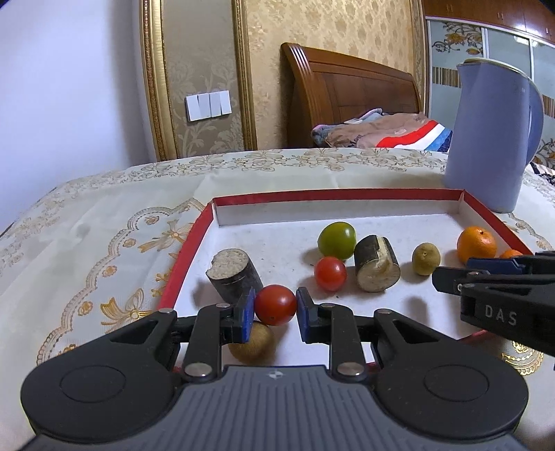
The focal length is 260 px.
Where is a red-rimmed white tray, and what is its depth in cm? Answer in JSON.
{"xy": [278, 227], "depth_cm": 27.9}
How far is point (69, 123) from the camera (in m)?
0.573
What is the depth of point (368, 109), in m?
1.429
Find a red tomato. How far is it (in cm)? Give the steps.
Position in the image: (274, 301)
Edge pixels: (275, 284), (275, 325)
Size in the image = 325 - 284 = 41 px
Physical size: about 2.2 cm
Distance = focal length * physical size / size in the image = 260 * 2.2 / 41 = 14.0 cm
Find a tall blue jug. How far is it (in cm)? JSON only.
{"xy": [475, 168], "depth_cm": 30.1}
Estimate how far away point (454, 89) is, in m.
2.415
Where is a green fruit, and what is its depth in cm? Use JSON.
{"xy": [426, 259], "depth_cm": 19.1}
